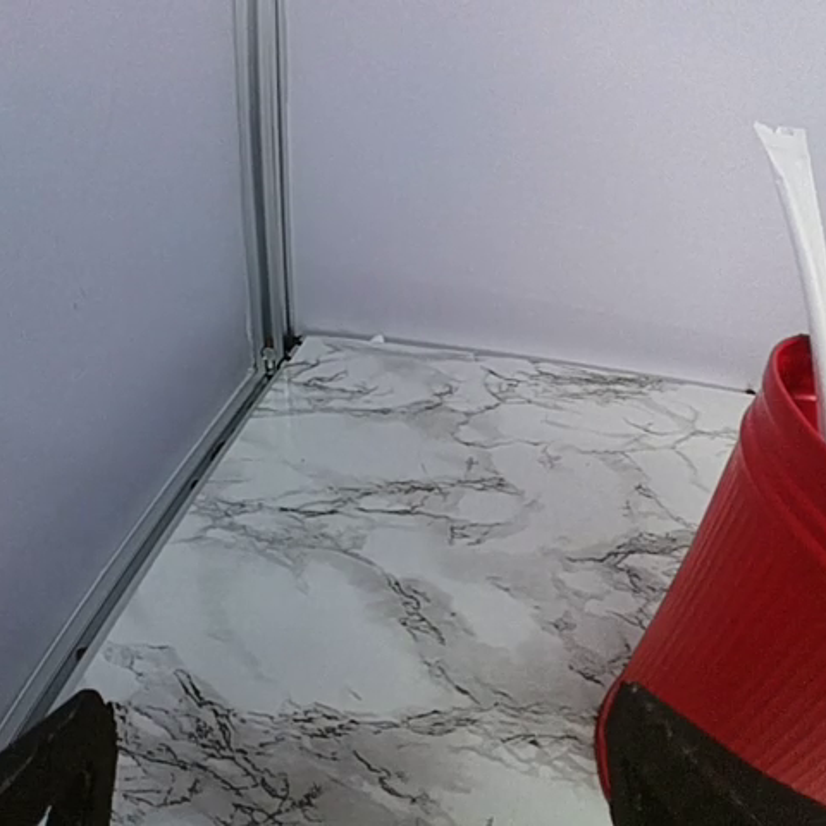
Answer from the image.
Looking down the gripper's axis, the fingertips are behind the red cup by 12 mm.
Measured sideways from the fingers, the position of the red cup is 94 mm to the right.
